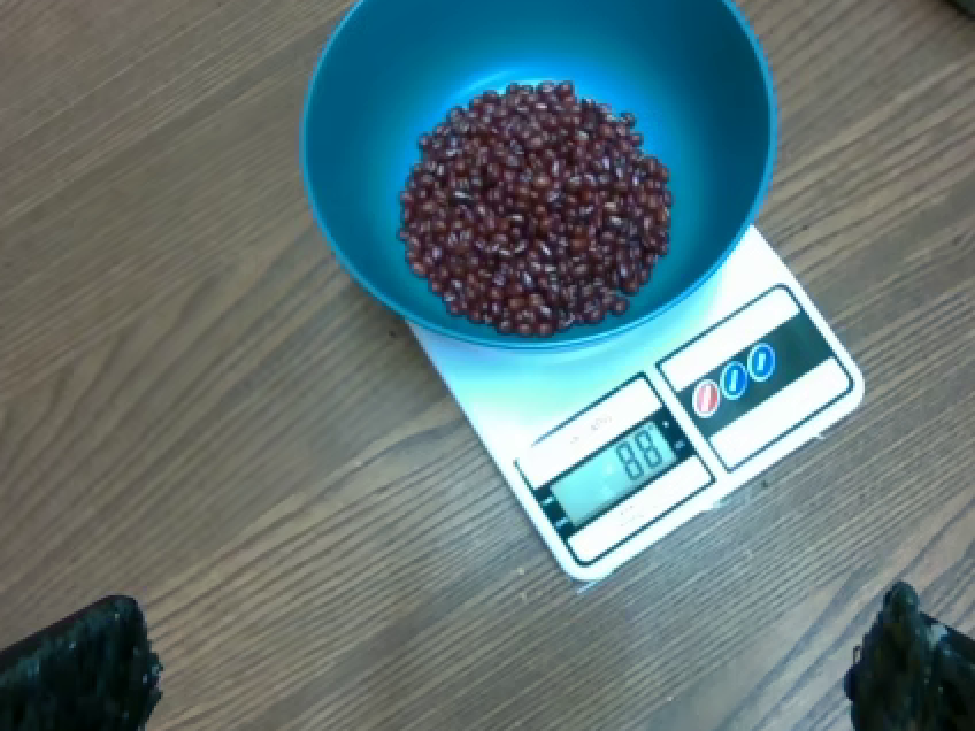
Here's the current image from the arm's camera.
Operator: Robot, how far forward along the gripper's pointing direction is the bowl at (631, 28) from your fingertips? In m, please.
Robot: 0.271 m
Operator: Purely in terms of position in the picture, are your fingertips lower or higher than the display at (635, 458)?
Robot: lower
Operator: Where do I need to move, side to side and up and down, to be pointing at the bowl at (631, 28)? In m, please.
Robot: right by 0.047 m; up by 0.066 m
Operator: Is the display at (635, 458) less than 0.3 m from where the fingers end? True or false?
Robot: true
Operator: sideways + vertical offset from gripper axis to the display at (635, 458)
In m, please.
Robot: right by 0.050 m; down by 0.098 m
